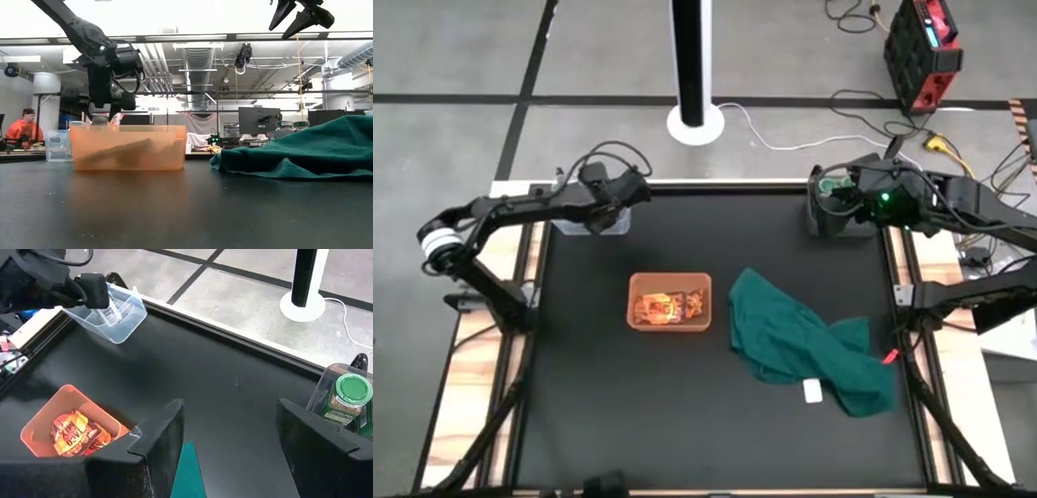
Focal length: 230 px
Input: How much left-right adjustment before the fingers are lined up with the green-capped jars seen at (353, 389)? Use centimetres.
Output: right by 17.2
Input: How far does the hand have to reach forward to get level with the green-capped jars seen at (353, 389)? Use centimetres. Leave out the unit.
Output: 17.0
